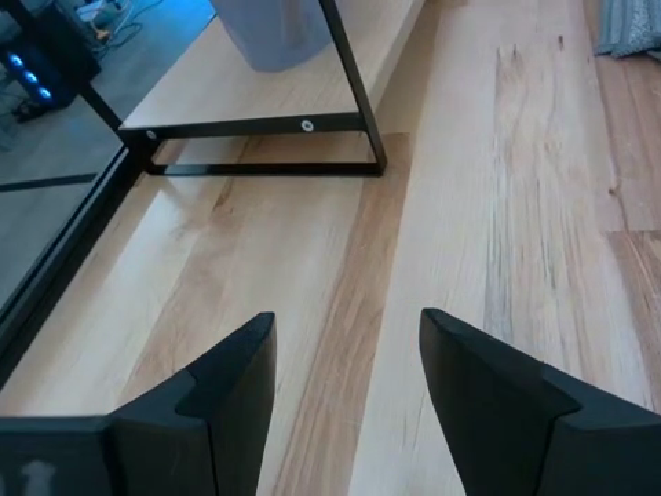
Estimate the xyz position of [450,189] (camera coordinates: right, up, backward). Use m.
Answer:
(0.064, 0.031, -0.243)

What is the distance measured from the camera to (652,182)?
20.8cm

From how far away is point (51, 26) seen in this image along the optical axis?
2629 mm

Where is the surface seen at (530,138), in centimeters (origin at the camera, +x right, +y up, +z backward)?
(10.8, 5.9, -24.8)

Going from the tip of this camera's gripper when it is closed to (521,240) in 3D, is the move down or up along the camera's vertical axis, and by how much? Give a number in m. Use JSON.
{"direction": "up", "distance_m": 0.024}

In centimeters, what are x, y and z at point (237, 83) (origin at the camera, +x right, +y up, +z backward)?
(-6.3, 11.1, -29.9)

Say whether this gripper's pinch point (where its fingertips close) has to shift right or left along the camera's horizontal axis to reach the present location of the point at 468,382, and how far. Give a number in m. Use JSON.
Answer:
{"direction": "right", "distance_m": 0.021}

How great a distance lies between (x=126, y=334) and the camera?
0.825 ft

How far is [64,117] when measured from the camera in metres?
2.731

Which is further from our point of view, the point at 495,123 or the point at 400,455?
the point at 495,123

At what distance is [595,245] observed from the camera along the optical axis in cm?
19.7

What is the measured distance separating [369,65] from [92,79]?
10.764ft

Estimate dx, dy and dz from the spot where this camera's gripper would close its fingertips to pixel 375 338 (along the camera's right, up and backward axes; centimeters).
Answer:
(1.6, -2.0, -9.2)

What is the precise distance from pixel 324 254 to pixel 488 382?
0.171 metres

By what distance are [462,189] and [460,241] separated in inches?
1.40

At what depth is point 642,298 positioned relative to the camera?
0.582 ft

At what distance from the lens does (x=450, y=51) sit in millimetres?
325

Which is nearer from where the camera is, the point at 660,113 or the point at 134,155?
the point at 660,113

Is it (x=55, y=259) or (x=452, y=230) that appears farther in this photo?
(x=55, y=259)

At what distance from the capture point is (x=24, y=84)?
103.89 inches

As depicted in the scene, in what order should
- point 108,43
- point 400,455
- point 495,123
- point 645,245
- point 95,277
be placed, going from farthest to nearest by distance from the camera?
point 108,43 > point 95,277 > point 495,123 > point 645,245 > point 400,455

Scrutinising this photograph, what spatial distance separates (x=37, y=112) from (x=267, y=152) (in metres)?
3.276

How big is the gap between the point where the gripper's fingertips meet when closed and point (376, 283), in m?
0.112

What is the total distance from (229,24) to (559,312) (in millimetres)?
247

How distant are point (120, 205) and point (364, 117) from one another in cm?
21.2

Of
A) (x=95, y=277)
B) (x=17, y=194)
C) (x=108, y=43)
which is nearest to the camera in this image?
(x=95, y=277)

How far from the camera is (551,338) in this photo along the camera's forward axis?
0.178 metres
